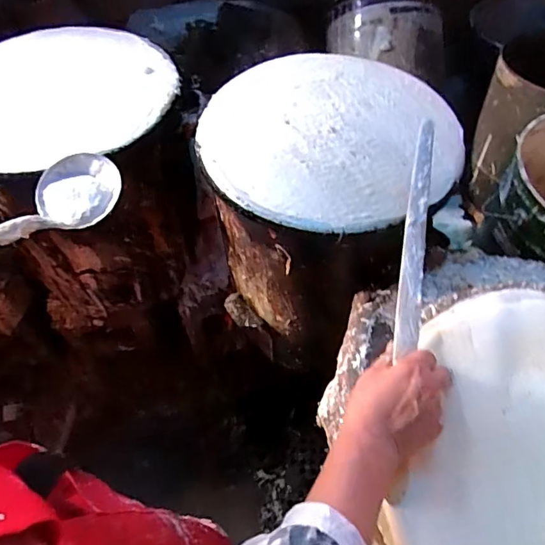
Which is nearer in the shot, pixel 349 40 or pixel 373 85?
pixel 373 85

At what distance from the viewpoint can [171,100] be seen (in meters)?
0.810

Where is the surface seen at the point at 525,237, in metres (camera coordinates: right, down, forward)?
(0.412, -0.056, 0.786)

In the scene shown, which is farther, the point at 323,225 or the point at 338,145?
the point at 338,145

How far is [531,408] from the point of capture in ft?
1.680

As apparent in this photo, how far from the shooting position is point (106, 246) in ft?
2.961

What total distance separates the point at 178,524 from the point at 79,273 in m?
0.537

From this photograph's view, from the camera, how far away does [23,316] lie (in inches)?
45.63

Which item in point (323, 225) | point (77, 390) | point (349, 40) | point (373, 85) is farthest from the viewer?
point (77, 390)

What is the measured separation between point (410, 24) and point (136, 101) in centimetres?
66.1

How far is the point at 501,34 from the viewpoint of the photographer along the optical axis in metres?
1.283

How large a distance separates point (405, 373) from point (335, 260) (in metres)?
0.263

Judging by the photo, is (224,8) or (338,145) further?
(224,8)

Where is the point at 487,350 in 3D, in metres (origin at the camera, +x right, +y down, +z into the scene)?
(0.240, 0.087, 0.543)

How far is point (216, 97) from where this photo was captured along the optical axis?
31.56 inches

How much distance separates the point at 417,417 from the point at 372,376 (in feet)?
0.182

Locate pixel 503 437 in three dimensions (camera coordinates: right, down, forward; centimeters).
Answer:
(23.4, 16.8, 49.6)

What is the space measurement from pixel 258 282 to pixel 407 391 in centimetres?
41.1

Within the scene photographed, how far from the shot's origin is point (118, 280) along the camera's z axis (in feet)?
3.216

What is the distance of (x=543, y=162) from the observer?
958 millimetres

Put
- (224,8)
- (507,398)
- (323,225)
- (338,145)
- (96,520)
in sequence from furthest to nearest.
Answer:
(224,8), (338,145), (323,225), (507,398), (96,520)

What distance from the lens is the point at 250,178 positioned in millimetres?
672

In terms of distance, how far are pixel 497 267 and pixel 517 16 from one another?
0.921 metres
